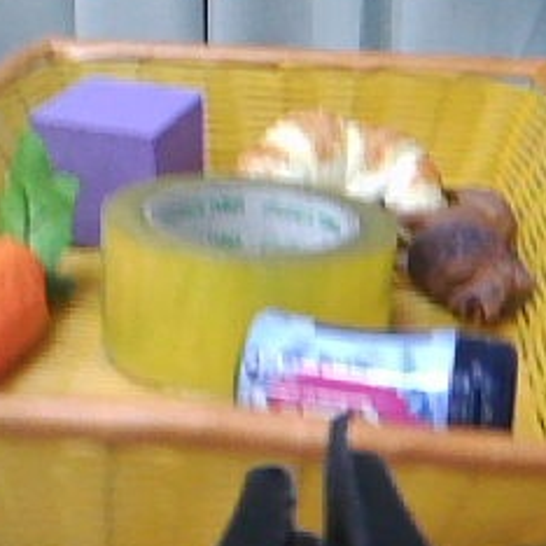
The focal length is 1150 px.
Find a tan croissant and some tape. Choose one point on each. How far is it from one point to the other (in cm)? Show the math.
Tan croissant: at (320, 148), depth ≈ 52.0 cm
Tape: at (201, 253), depth ≈ 38.5 cm
Gap in the image plane ≈ 6.3 cm
Depth gap = 52.0 - 38.5 = 13.5 cm
Total distance = √(gap in the image plane² + depth gap²) = √(6.3² + 13.5²) = 14.9 cm
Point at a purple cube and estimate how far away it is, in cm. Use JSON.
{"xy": [113, 129], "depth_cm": 49.6}
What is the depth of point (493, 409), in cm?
31.0
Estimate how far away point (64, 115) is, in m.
0.51
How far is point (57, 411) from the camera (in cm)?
26.5
